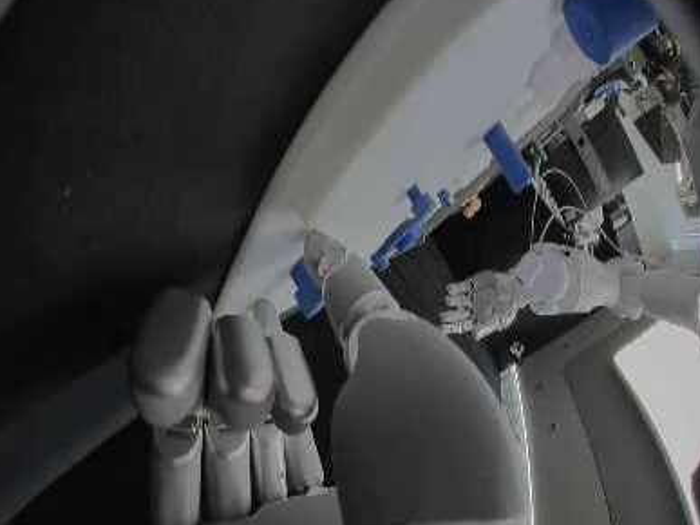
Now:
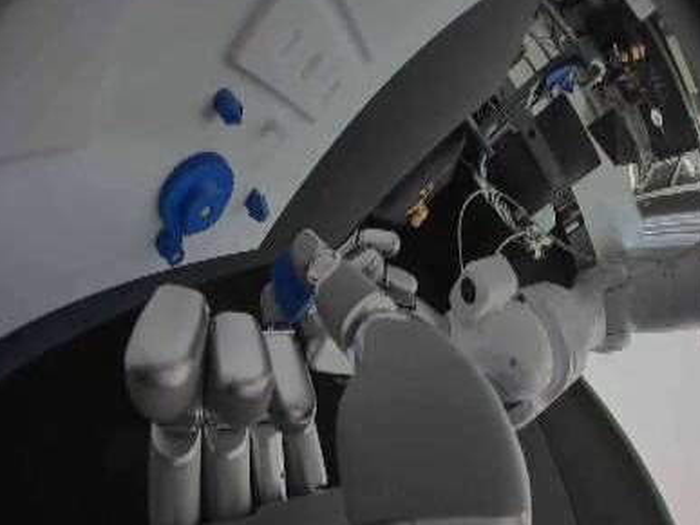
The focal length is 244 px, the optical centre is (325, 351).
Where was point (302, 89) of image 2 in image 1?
[466, 181]
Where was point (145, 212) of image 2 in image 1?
[381, 243]
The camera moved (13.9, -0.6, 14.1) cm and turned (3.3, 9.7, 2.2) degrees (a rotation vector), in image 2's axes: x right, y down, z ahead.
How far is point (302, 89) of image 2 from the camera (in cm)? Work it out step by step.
Match in image 1: (466, 181)
Lens distortion: too large to triangulate
Depth by eye ≈ 13.8 cm
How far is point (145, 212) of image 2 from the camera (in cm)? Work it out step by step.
Match in image 1: (381, 243)
Lens distortion: too large to triangulate
Depth by eye ≈ 13.3 cm
